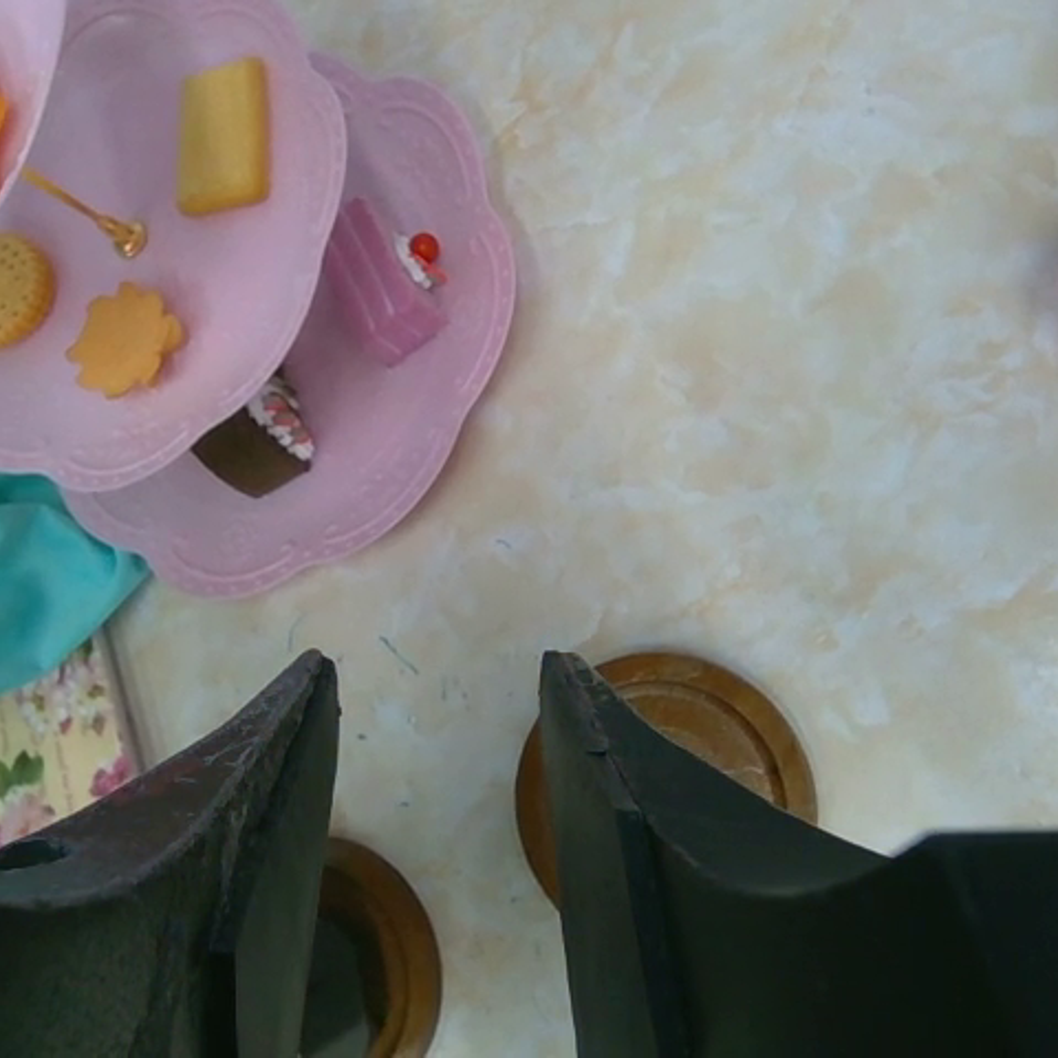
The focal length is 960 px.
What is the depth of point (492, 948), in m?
0.373
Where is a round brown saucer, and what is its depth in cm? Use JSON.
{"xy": [697, 704], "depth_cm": 34.3}
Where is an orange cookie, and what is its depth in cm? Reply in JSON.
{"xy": [133, 331], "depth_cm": 34.3}
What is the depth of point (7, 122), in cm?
24.9
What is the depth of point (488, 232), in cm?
40.5
